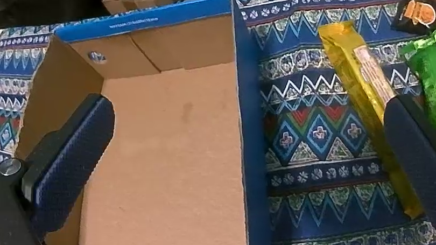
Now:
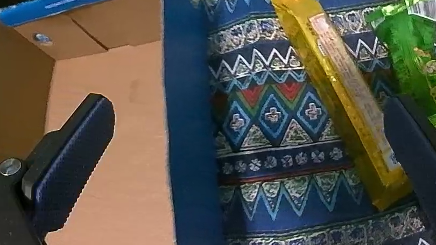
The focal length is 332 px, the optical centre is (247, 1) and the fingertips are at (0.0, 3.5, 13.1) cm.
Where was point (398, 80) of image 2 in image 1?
[429, 103]
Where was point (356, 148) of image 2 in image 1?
[391, 164]
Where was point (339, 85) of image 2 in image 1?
[379, 107]
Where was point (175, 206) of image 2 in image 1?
[247, 216]
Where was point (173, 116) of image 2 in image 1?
[245, 133]
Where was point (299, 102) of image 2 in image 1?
[342, 122]
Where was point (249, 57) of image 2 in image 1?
[298, 83]
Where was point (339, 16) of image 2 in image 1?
[377, 49]
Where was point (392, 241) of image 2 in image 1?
out of view
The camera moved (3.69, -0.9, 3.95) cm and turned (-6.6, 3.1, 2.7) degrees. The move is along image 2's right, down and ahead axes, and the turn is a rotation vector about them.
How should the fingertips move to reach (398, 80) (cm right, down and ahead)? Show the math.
Same point in image 1: (429, 103)
Lens distortion: too large to triangulate
Depth by eye: about 25.5 cm
Right of the camera: about 12.9 cm
Down from the camera: about 6.7 cm
From the fingertips = (right, down, depth) - fingertips = (12.9, 6.7, 25.5) - (0.0, 3.5, 13.1) = (12.9, 3.2, 12.4) cm
If I closed now, would that point be between the fingertips? no
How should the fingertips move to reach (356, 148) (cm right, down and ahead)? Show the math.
Same point in image 1: (391, 164)
Lens distortion: too large to triangulate
Depth by eye: about 24.3 cm
Right of the camera: about 9.0 cm
Down from the camera: about 12.2 cm
From the fingertips = (right, down, depth) - fingertips = (9.0, 12.2, 24.3) - (0.0, 3.5, 13.1) = (9.0, 8.7, 11.2) cm
If I closed now, would that point be between the fingertips? no
